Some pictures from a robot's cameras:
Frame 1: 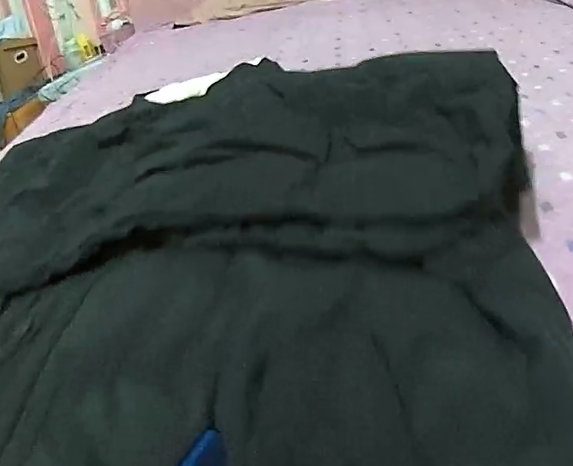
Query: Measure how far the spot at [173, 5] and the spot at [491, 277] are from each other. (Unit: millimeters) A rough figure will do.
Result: 1898 millimeters.
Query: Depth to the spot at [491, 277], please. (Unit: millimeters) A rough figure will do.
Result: 194 millimeters.
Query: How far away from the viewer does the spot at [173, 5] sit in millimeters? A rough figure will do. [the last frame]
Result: 1736 millimeters.
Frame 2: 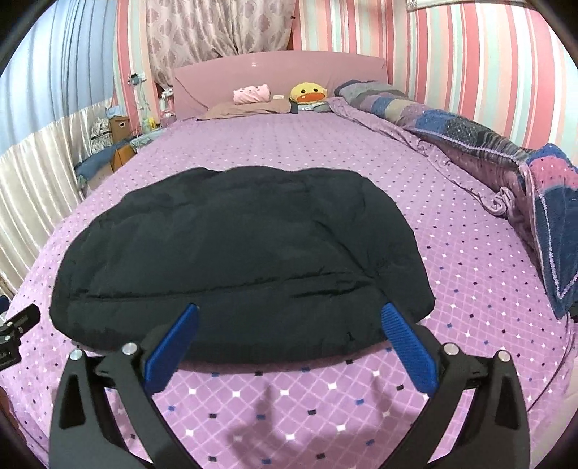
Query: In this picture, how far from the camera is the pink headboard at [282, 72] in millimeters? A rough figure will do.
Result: 1493 millimeters.
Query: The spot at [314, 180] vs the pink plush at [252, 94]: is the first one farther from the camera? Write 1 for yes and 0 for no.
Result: 0
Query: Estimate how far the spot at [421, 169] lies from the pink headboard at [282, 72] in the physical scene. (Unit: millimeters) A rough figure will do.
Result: 1532 millimeters.
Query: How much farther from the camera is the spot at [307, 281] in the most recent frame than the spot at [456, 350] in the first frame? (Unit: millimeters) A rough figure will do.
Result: 50 millimeters.
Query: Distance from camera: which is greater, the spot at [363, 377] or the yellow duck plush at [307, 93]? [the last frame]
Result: The yellow duck plush at [307, 93].
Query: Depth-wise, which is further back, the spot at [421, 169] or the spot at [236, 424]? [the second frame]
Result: The spot at [421, 169].
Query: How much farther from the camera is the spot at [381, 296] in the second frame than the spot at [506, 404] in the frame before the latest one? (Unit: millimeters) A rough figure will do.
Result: 64 millimeters.
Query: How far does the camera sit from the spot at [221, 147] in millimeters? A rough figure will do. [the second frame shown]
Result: 821 millimeters.
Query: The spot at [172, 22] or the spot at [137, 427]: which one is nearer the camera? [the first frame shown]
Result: The spot at [137, 427].
